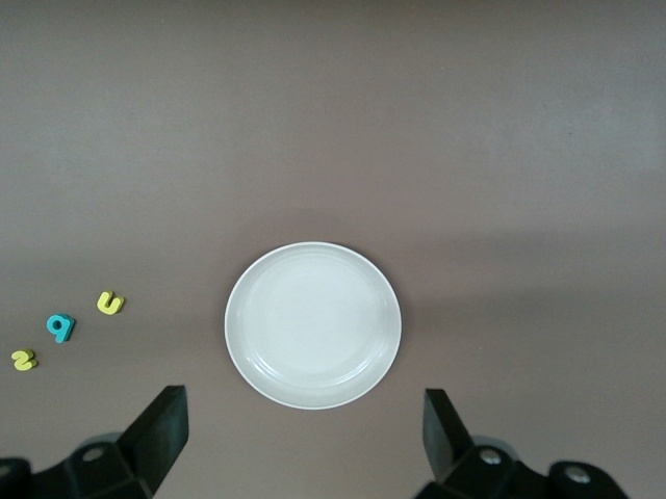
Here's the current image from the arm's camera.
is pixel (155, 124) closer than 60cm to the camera Yes
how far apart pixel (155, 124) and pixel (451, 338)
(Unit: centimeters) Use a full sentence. The vector from pixel (155, 124) to pixel (451, 338) has a length of 41.2cm.
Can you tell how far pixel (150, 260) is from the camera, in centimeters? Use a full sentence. Pixel (150, 260) sits 45.9cm from the camera.
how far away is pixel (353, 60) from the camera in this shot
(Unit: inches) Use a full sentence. Pixel (353, 60) sits 16.7in from the camera.
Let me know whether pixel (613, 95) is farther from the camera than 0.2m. Yes
